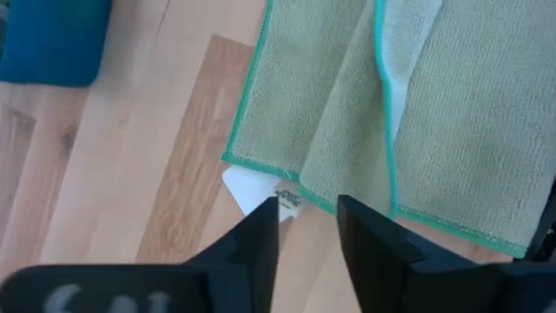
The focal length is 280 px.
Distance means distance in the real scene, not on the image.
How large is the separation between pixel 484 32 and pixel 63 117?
12.31 inches

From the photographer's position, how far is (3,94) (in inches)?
9.69

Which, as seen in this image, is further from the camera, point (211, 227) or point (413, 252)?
point (211, 227)

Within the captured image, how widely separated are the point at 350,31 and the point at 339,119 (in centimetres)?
5.7

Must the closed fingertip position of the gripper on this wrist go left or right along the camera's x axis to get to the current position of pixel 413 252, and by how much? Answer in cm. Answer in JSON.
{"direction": "right", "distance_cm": 1.9}

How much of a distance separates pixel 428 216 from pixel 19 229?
1.102ft

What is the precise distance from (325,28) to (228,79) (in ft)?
0.24

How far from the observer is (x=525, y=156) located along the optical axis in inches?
6.42

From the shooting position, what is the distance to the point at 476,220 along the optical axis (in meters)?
0.17

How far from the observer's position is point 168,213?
21.6 centimetres

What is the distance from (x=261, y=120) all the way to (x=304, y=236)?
0.09 metres

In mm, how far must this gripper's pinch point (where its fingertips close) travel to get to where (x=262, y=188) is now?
92

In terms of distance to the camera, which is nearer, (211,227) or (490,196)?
(490,196)

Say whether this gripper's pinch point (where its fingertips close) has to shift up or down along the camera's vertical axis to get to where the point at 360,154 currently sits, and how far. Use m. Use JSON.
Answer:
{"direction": "up", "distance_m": 0.023}

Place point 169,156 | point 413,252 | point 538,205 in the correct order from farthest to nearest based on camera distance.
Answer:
point 169,156
point 538,205
point 413,252

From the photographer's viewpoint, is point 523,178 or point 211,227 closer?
point 523,178

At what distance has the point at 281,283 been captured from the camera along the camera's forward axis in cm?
19.9

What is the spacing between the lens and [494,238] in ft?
0.55

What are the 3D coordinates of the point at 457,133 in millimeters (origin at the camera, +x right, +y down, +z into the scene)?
(108, -16, 170)

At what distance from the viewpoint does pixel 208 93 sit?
20.4 centimetres

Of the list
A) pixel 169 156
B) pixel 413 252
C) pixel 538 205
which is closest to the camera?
pixel 413 252

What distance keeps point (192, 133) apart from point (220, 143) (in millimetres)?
23

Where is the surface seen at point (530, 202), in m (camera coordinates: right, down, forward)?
(0.147, 0.025, 0.164)

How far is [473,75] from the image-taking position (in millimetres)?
167

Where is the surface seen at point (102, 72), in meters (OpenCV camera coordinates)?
(-0.142, -0.070, 0.223)

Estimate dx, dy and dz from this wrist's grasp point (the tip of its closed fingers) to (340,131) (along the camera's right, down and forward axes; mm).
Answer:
(30, -37, 76)

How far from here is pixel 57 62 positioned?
0.617 ft
